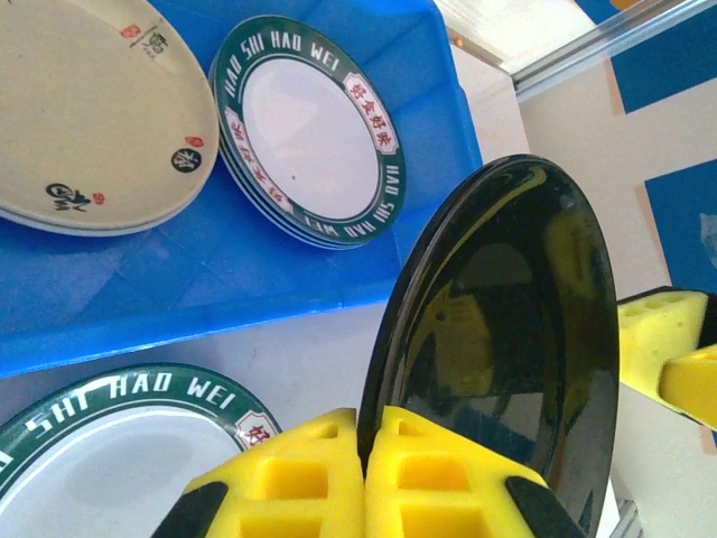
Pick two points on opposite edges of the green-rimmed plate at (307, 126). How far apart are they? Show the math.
True size ≈ 17.6 cm
Edges: (242, 22), (372, 238)
Apparent size = sqrt((372 - 242)^2 + (238 - 22)^2) = 252 px
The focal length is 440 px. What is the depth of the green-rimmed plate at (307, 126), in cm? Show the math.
Distance = focal length * true size / apparent size = 440 * 17.6 / 252 = 30.7 cm
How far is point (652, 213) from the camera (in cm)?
66.7
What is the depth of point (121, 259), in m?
0.24
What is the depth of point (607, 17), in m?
0.66
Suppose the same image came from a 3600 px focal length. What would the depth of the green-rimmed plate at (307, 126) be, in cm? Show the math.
Distance = focal length * true size / apparent size = 3600 * 17.6 / 252 = 251.4 cm
